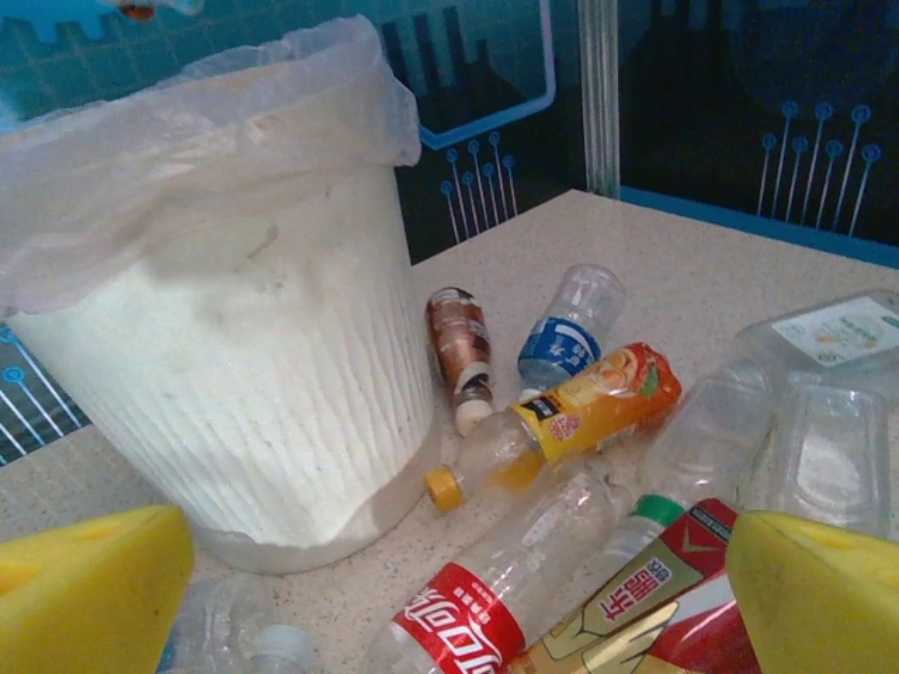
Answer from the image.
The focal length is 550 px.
For the red-labelled cola bottle at (471,618) and the brown bottle at (461,341) to be equally far from the camera by moving only the brown bottle at (461,341), should the brown bottle at (461,341) go toward the camera or away from the camera?
1. toward the camera 2. away from the camera
1.
First claim: the red-labelled cola bottle at (471,618) is nearer the camera than the brown bottle at (461,341). Second claim: the brown bottle at (461,341) is nearer the camera than the red-labelled cola bottle at (471,618). Which is false, the first claim or the second claim?
1. the first claim 2. the second claim
2.
